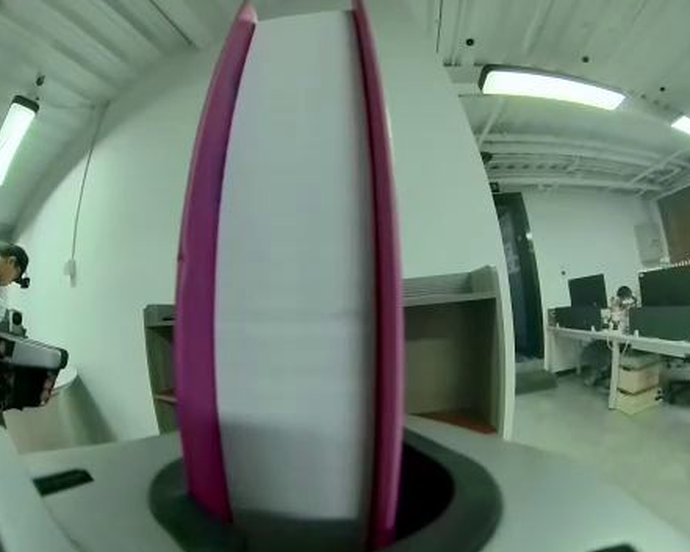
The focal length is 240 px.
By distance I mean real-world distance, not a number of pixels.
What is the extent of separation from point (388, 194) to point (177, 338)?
0.222ft

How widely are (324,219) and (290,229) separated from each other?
0.01m

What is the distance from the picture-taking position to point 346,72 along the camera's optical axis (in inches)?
2.96

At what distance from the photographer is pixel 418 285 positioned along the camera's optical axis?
53.3 centimetres

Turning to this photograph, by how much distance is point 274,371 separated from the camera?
5.9 centimetres

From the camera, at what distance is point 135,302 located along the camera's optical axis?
722 mm

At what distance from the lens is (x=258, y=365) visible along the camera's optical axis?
0.06 metres

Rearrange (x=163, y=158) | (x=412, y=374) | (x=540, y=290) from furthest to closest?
(x=540, y=290)
(x=163, y=158)
(x=412, y=374)

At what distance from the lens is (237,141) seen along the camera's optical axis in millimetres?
68

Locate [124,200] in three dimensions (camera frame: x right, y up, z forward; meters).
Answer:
(-1.011, 0.370, 0.815)

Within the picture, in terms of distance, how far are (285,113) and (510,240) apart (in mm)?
3786

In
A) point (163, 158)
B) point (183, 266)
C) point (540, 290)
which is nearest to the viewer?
point (183, 266)

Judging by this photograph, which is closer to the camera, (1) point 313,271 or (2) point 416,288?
(1) point 313,271

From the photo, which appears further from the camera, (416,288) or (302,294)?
(416,288)

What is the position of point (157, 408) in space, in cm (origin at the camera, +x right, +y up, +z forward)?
(-54.0, -38.3, 50.2)

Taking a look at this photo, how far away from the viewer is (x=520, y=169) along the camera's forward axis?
2.70 meters

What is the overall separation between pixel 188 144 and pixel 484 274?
1100 mm

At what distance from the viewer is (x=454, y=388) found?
502 millimetres

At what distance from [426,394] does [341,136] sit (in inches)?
22.79

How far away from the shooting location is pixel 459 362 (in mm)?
508

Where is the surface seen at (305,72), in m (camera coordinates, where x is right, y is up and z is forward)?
(-0.013, 0.077, 0.074)

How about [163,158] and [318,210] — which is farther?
[163,158]

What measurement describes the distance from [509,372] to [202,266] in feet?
2.14
